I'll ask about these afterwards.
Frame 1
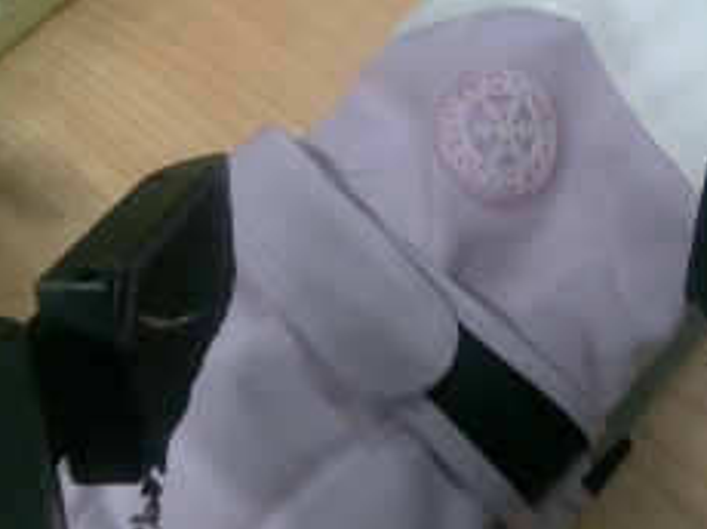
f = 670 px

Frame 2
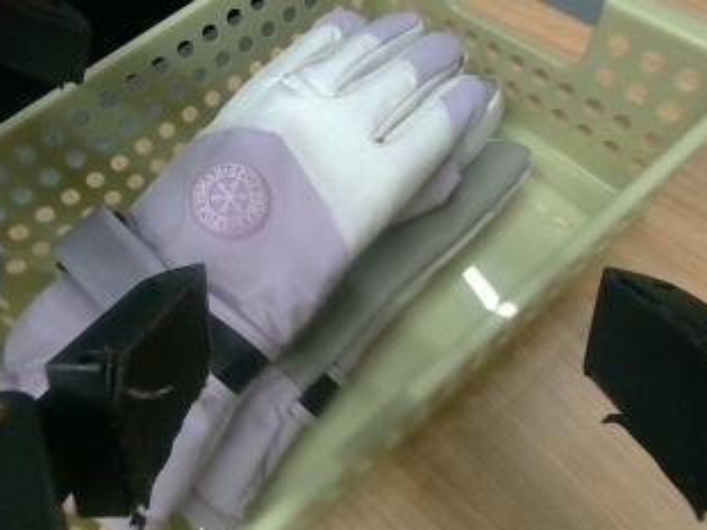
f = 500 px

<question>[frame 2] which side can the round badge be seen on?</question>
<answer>left</answer>
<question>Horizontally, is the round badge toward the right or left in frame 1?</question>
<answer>right</answer>
